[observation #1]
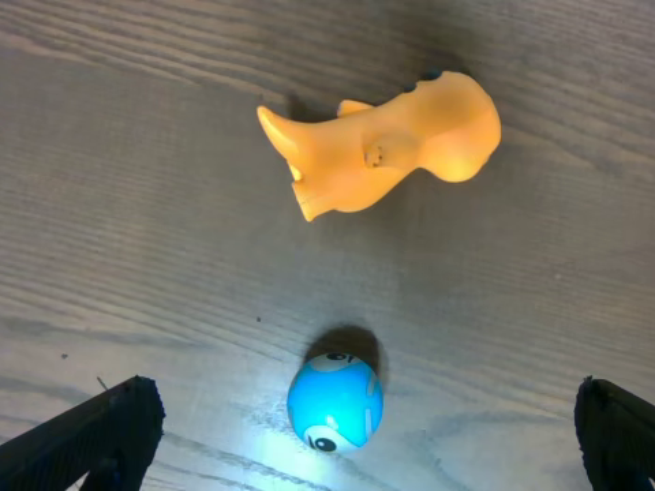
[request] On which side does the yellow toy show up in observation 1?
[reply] right
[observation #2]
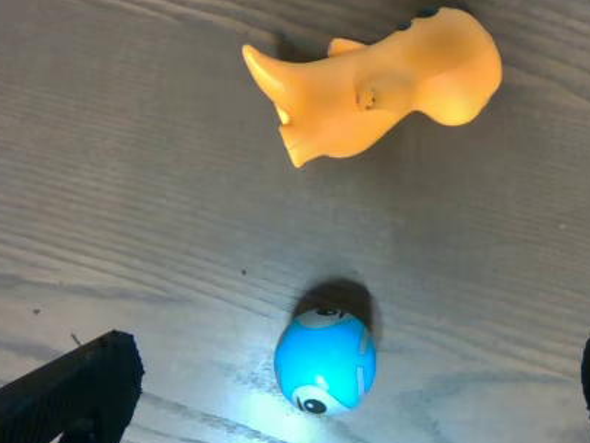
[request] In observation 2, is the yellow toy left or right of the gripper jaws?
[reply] right
